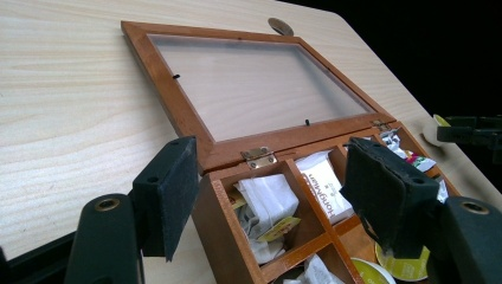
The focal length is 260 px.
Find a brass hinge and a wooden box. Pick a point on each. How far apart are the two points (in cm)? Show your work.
Brass hinge: pixel (258, 156), depth ~ 18.0 cm
Wooden box: pixel (255, 95), depth ~ 29.7 cm
Offset across the image ~ 6.4 cm
Depth offset = 29.7 - 18.0 = 11.7 cm
Distance = sqrt(offset across the image**2 + depth offset**2) = sqrt(6.4**2 + 11.7**2) = 13.3 cm
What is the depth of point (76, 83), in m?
0.207
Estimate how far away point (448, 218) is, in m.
0.061
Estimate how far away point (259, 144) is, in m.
0.191
